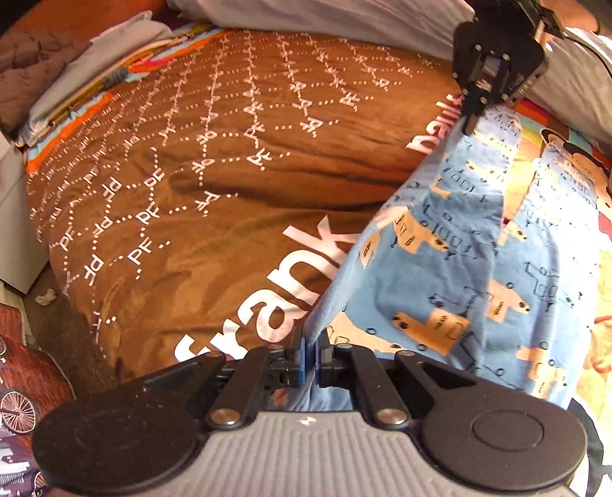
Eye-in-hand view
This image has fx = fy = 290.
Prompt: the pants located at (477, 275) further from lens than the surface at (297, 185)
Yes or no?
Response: No.

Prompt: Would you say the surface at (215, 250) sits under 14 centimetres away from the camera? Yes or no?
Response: No.

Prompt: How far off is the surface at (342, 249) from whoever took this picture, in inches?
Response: About 10.8 inches.

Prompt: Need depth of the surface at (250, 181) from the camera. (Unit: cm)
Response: About 31.4 centimetres.

